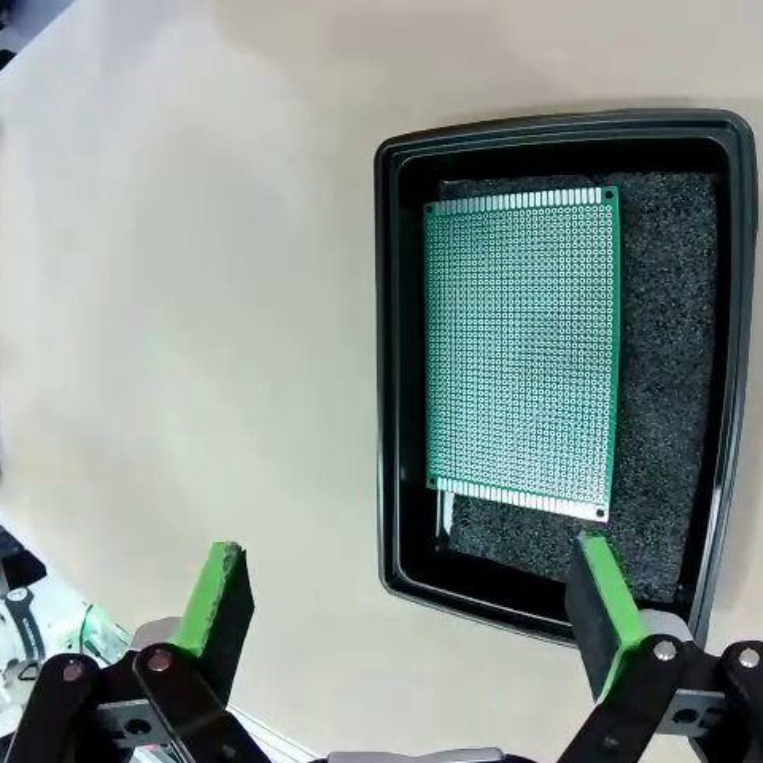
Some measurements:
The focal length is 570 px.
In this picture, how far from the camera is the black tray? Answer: 6in
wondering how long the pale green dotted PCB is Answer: 5in
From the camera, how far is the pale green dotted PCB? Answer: 8in
